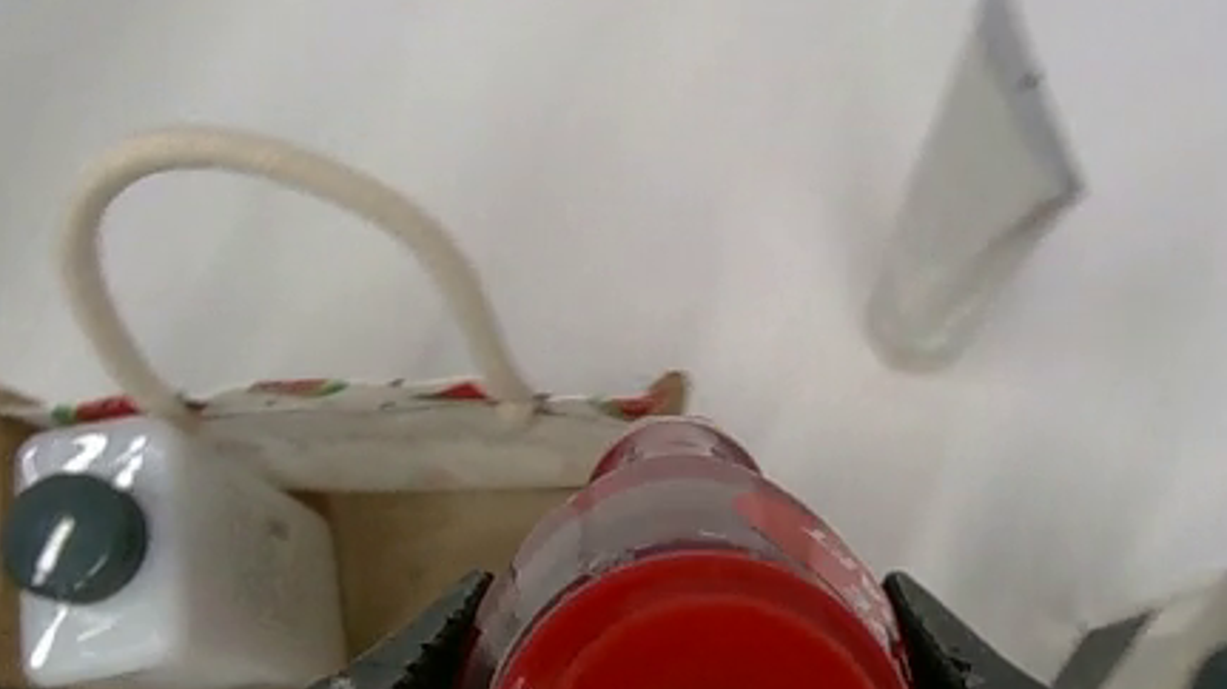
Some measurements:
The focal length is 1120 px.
- width of the dark grey cap @ (72, 539)? Report lengths in centimetres. Leave out the unit.
= 3.7
